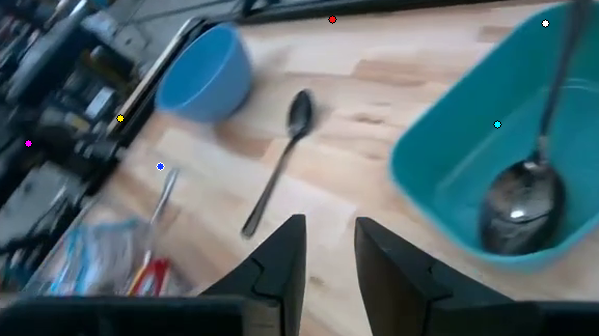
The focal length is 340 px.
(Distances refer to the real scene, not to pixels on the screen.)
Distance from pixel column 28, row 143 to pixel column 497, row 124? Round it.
64 cm
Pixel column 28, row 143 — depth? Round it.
53 cm
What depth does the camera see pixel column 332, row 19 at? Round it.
46 cm
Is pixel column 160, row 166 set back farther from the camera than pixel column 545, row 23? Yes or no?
yes
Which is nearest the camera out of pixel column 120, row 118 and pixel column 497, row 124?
pixel column 497, row 124
